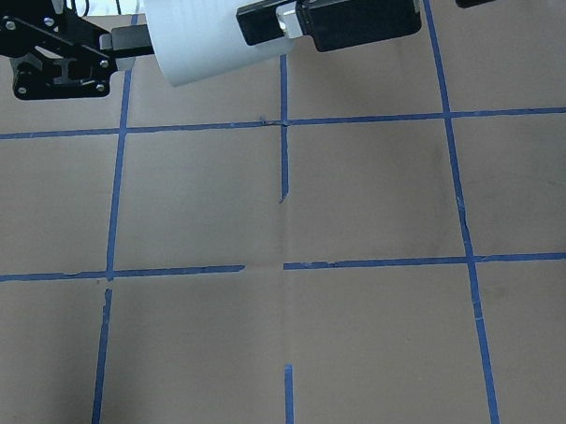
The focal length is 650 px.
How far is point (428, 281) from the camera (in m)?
0.864
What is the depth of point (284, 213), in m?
0.915
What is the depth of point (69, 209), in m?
0.945
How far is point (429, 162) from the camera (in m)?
0.941
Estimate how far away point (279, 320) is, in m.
0.855
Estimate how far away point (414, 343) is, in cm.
83.1
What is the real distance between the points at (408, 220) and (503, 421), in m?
0.292
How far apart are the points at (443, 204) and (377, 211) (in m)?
0.092
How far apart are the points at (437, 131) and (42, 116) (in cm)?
60.1
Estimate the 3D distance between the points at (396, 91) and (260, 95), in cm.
20.7
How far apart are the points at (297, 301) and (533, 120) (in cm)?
44.4
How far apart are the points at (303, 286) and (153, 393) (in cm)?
23.8
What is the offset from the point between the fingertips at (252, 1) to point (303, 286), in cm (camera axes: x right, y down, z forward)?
5.4, 18.6, 45.7
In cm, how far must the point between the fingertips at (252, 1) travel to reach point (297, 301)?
49.7
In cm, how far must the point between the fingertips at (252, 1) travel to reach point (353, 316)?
50.6
